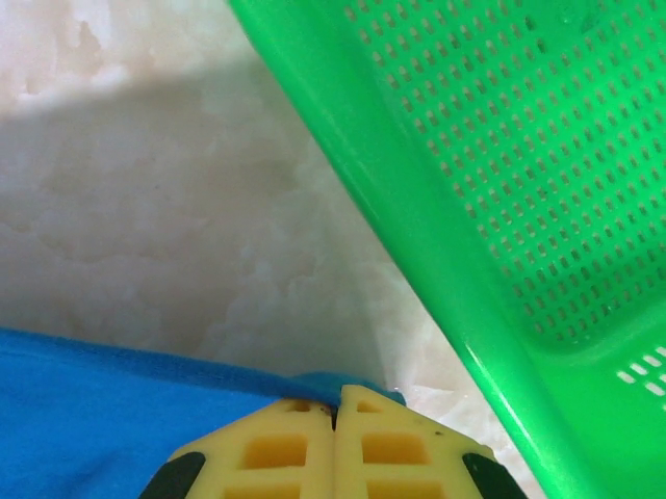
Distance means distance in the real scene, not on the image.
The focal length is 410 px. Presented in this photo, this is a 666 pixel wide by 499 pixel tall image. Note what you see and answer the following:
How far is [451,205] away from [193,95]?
130mm

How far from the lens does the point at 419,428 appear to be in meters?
0.072

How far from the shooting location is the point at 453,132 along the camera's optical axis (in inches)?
7.34

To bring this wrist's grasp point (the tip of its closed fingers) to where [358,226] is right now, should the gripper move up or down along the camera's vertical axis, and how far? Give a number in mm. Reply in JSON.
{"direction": "up", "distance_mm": 49}

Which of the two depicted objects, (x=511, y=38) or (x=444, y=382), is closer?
(x=511, y=38)

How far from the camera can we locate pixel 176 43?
0.184 metres

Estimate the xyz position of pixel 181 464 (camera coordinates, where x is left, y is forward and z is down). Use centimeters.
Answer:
(2.4, 6.4, 3.3)

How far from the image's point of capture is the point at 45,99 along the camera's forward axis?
184 millimetres

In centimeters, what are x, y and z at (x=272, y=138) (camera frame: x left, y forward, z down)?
(2.8, 19.1, -5.4)

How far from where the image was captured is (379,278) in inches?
7.96

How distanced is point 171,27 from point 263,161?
0.072m

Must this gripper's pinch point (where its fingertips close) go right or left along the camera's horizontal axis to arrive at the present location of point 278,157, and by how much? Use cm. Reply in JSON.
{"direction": "left", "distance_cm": 2.6}

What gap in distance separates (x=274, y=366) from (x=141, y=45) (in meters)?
0.163

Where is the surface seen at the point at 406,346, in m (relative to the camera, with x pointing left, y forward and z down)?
(-0.037, 0.208, 0.047)

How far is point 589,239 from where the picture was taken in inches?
7.89

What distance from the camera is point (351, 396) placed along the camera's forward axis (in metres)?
0.084

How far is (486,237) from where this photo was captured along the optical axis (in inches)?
7.75

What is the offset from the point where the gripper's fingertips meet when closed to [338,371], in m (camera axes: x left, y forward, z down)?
(-0.002, 0.115, 0.024)

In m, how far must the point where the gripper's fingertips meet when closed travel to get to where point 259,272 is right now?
0.115

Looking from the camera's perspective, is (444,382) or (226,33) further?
(444,382)

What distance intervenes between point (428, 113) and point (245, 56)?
0.087 meters

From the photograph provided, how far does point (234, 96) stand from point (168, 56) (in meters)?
0.034

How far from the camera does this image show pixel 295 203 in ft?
0.641

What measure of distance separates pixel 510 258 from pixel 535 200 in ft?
0.099
